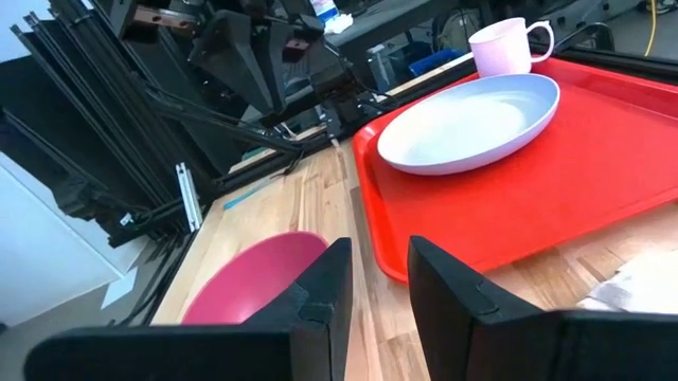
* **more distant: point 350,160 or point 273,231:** Point 350,160.
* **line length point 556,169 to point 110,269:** 125.0 in.
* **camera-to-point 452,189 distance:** 16.5 in.
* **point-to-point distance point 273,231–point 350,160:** 7.5 in.
